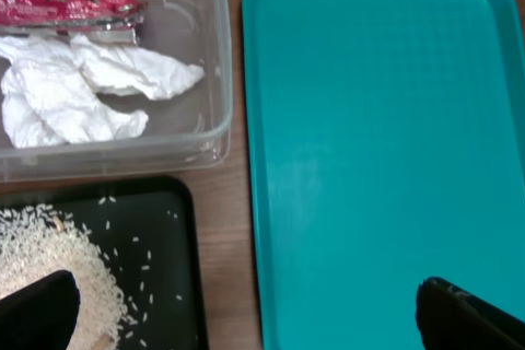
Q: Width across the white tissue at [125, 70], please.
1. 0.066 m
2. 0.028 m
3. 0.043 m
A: 3.
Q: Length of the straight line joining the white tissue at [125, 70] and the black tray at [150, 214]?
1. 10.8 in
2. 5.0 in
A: 2.
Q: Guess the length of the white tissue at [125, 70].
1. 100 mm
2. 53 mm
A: 1.
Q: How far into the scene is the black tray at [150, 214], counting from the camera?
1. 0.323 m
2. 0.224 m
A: 1.
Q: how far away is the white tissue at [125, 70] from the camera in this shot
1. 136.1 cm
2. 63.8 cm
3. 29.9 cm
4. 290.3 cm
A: 3.
